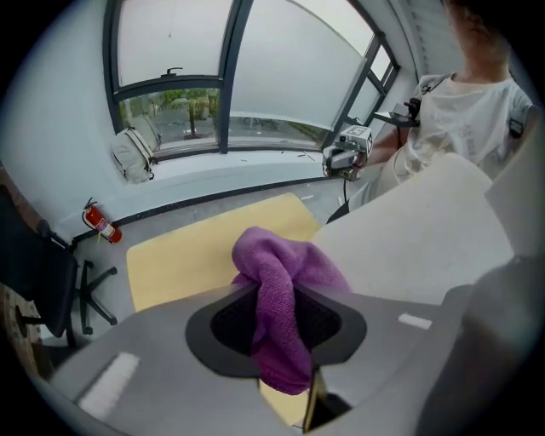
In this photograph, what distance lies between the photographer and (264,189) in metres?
1.62

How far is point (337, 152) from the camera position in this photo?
1.071ft

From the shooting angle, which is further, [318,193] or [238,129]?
[318,193]

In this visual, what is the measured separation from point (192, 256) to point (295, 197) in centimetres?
41.2

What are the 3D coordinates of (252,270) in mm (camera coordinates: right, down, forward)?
(-16, 42, 96)

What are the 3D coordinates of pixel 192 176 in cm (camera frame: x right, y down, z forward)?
(-70.0, -35.4, 98.6)

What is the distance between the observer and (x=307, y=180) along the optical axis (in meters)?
1.98

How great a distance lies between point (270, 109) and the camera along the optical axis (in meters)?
1.11

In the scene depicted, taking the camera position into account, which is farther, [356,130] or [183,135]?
[183,135]

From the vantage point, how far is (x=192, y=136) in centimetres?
107.3

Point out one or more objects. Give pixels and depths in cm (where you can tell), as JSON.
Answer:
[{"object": "shade", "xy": [294, 64]}, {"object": "cloth", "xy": [281, 289], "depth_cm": 8.3}]

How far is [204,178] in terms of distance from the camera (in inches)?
42.09

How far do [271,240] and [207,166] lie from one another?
1208 mm

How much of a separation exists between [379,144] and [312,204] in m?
1.43

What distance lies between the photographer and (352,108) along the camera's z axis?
1.43 metres

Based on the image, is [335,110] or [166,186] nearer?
[166,186]

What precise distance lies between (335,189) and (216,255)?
2.38 meters

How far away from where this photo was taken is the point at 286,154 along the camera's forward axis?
5.105ft
